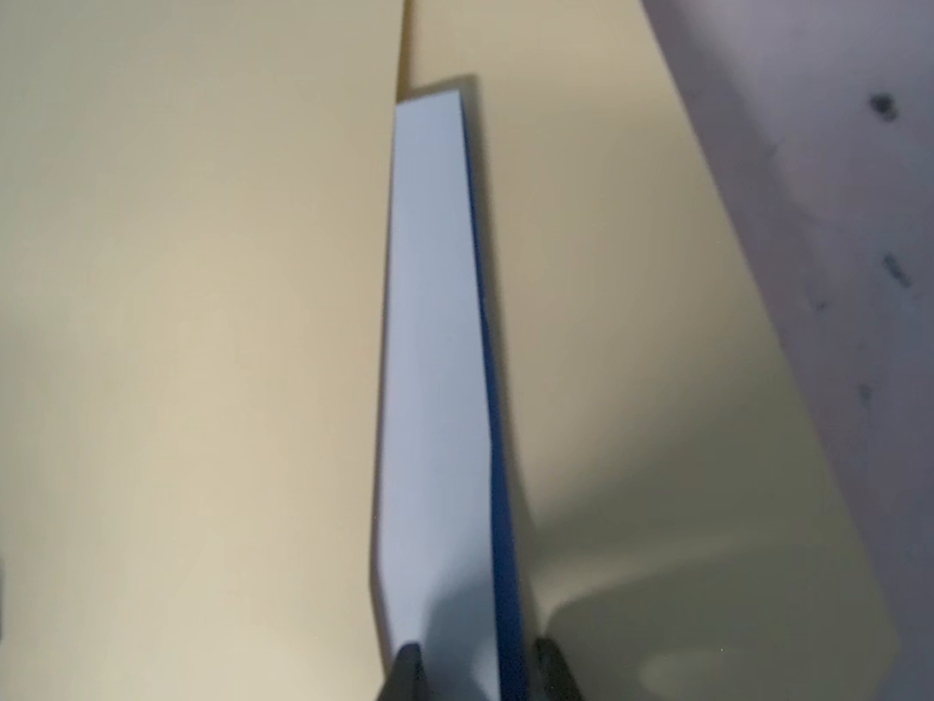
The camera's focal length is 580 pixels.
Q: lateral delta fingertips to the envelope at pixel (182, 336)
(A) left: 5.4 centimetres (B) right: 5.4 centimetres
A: A
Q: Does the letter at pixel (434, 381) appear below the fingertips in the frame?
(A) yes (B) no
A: B
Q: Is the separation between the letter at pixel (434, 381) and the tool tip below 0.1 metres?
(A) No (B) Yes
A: B
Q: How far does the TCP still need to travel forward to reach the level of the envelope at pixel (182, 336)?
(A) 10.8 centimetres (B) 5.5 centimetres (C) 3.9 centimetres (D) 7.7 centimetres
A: C
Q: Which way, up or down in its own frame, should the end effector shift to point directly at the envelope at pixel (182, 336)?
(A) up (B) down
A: A
